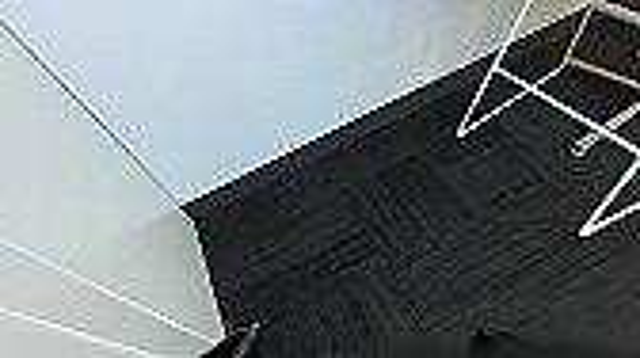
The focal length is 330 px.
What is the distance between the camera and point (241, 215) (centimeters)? 121.6 cm
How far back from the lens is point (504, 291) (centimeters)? 86.6 cm
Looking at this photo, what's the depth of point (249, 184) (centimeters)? 124.1 cm
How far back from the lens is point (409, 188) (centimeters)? 110.2 cm
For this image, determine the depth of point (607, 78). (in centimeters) 114.1 cm
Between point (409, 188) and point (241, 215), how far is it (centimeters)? 59.8 cm
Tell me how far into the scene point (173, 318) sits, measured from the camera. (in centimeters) 76.8 cm
